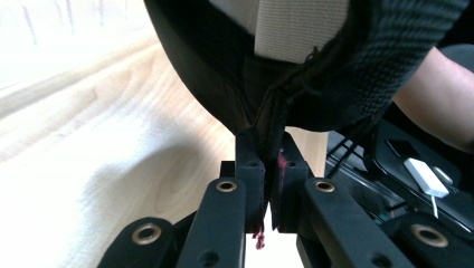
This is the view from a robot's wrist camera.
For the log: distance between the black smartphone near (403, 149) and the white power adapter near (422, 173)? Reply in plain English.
Close to 12.0 centimeters.
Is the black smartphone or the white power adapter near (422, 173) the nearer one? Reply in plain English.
Looks like the white power adapter.
